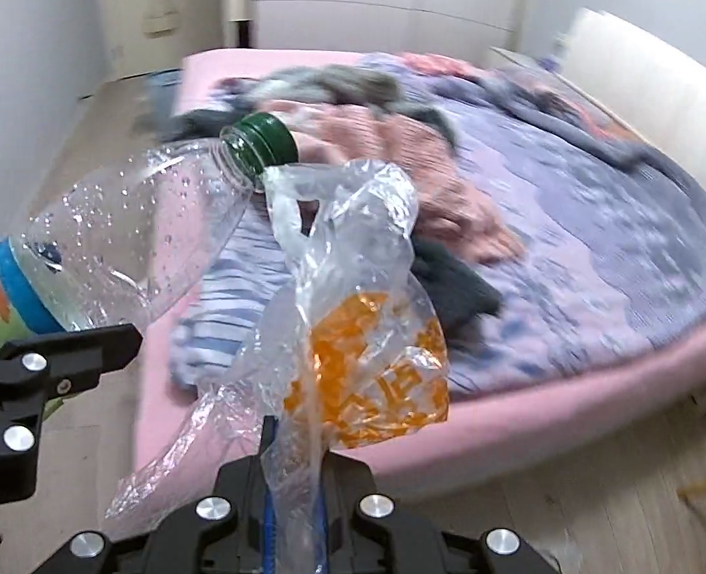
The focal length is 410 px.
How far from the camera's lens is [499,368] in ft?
1.727

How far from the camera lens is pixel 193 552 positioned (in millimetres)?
56

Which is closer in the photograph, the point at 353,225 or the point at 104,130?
the point at 353,225

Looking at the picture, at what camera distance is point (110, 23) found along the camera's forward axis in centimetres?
211.5

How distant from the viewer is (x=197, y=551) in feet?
0.188

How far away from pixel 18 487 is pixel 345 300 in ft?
0.324

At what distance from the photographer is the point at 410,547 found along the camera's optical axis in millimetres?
61

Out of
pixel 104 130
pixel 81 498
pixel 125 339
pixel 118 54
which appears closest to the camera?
pixel 125 339

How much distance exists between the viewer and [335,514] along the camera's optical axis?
7.3 centimetres

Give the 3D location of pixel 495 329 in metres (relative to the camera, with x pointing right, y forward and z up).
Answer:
(0.210, 0.563, -0.057)

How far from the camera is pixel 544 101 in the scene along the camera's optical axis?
1421 mm

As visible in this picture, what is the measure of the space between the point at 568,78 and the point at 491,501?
7.524 feet

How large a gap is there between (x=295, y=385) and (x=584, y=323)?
2.345 feet

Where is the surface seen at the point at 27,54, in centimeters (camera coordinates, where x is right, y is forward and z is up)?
(-144.8, 121.0, 119.2)

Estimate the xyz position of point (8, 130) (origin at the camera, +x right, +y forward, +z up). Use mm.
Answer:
(-1382, 1137, 725)

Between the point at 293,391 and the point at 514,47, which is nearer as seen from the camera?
the point at 293,391

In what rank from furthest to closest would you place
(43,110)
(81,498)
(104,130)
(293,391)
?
(104,130), (43,110), (81,498), (293,391)

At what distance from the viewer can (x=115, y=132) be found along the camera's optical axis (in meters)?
1.866

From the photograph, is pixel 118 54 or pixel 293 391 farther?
pixel 118 54

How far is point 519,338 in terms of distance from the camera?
1.904 feet

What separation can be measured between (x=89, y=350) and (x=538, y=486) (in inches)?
44.98

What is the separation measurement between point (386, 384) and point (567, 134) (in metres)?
1.643

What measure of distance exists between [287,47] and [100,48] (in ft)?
5.034
